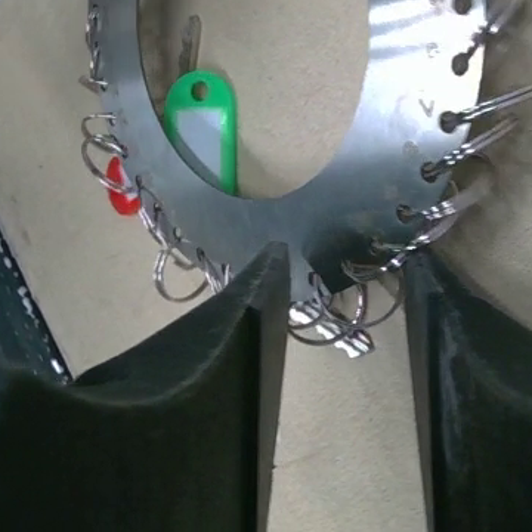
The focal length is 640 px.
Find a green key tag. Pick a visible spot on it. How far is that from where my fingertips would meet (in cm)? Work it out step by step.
Where the fingertips would meet: at (346, 253), depth ~ 15.0 cm
Green key tag: at (200, 111), depth ~ 19.4 cm
Forward = object depth - fingertip depth = 19.4 - 15.0 = 4.4 cm
Right of the fingertips ~ -4.5 cm
Down from the fingertips ~ -3.8 cm
Distance = sqrt(forward**2 + right**2 + down**2) = sqrt(4.4**2 + (-4.5)**2 + (-3.8)**2) = 7.4 cm
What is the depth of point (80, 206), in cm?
25.5
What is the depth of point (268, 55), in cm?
18.2
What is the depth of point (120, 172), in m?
0.233
